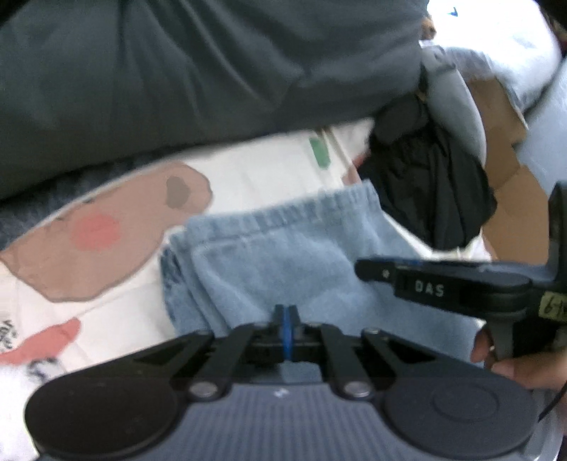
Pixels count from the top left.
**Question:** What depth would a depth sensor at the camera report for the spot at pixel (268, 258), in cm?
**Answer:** 16.3 cm

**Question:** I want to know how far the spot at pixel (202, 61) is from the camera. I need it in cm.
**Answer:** 16.7 cm

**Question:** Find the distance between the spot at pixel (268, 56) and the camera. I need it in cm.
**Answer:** 19.6 cm

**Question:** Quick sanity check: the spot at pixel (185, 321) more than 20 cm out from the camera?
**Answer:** nope

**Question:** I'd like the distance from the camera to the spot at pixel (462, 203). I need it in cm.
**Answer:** 31.2 cm

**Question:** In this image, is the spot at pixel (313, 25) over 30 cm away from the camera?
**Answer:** nope

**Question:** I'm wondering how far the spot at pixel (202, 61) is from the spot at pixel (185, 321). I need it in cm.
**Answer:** 19.3 cm

